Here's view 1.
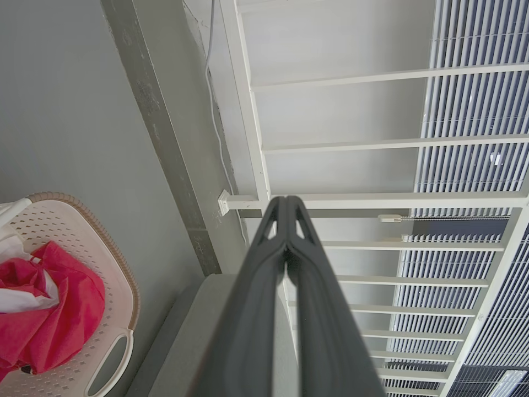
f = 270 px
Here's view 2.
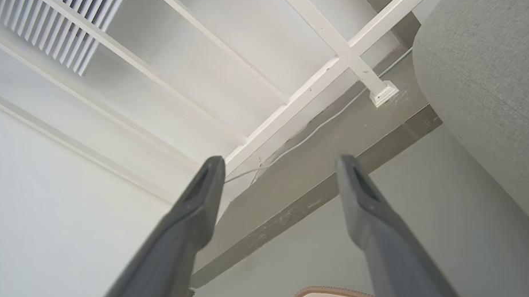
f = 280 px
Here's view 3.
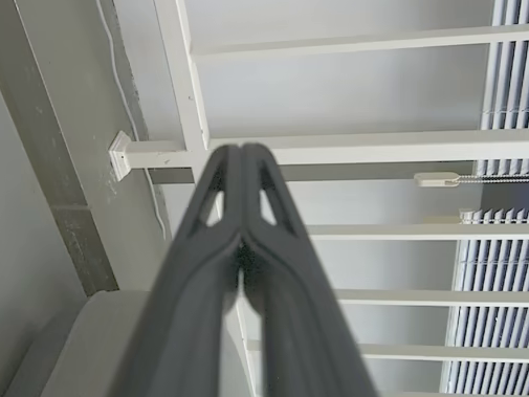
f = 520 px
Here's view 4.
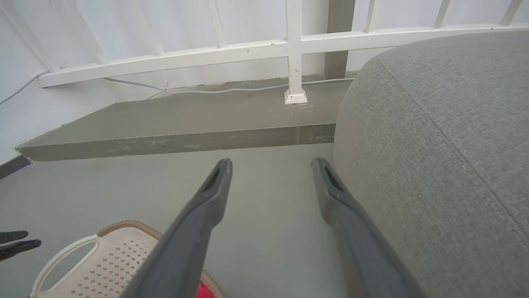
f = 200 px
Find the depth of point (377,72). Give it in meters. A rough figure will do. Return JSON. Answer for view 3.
{"estimate_m": 1.08}

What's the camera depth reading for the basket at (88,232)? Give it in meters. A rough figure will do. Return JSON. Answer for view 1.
{"estimate_m": 0.41}

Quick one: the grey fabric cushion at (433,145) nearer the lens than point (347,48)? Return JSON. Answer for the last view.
{"estimate": true}

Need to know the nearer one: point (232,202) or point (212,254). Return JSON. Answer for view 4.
{"estimate": "point (212,254)"}

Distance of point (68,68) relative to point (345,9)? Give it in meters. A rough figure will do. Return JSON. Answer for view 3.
{"estimate_m": 0.55}

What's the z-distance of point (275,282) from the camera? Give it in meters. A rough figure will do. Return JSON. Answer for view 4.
{"estimate_m": 0.37}

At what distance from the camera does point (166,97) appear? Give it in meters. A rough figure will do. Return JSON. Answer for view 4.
{"estimate_m": 0.81}

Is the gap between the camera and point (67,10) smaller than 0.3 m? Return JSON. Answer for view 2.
{"estimate": false}

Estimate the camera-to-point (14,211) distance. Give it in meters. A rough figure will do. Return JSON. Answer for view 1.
{"estimate_m": 0.29}

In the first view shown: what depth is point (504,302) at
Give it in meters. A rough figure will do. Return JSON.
{"estimate_m": 1.14}

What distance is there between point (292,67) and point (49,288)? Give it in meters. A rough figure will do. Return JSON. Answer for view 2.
{"estimate_m": 1.10}

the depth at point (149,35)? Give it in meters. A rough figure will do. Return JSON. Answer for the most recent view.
{"estimate_m": 0.56}

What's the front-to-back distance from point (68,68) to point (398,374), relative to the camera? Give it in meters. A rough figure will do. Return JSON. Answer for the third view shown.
{"estimate_m": 0.62}

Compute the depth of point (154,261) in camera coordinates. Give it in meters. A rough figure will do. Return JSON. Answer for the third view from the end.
{"estimate_m": 0.07}

